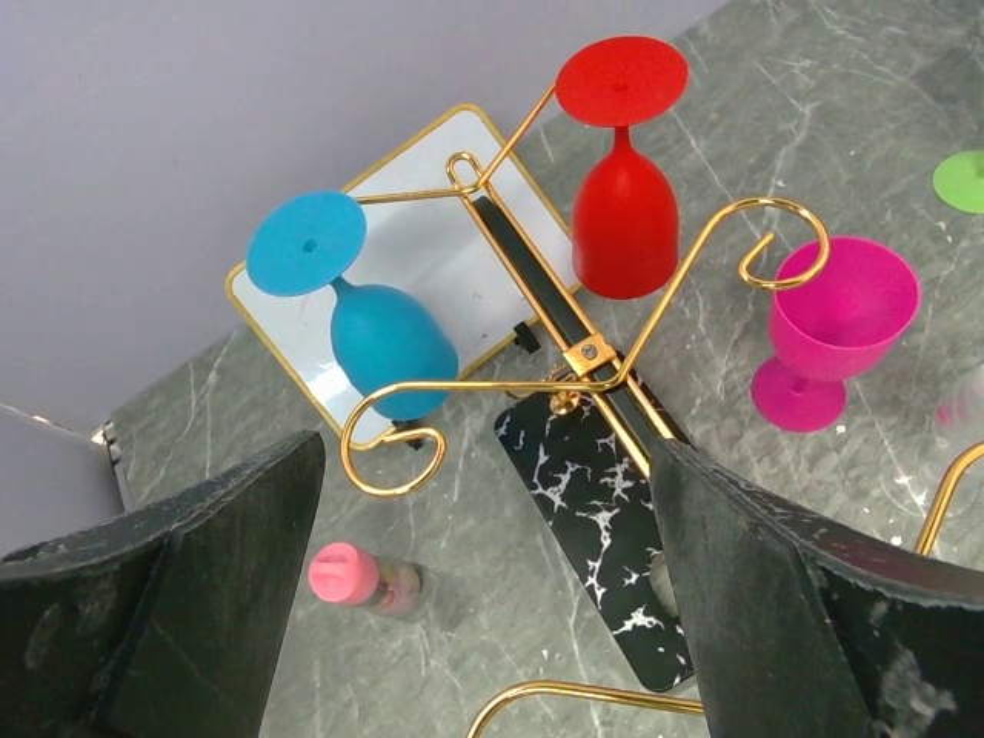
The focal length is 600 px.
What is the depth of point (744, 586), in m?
0.10
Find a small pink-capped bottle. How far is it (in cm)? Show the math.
Position in the image: (354, 577)
Endpoints: (359, 604), (371, 553)
Size in pixels = √((371 - 359)² + (604 - 553)²) = 52 px
Physical size ≈ 3.7 cm
Depth = focal length · physical size / size in pixels = 600 · 3.7 / 52 = 42.7 cm
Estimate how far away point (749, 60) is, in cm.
69.1
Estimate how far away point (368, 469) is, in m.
0.60
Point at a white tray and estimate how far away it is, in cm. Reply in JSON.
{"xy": [425, 246], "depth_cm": 57.6}
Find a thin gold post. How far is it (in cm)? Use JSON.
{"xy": [545, 688], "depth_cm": 21.7}
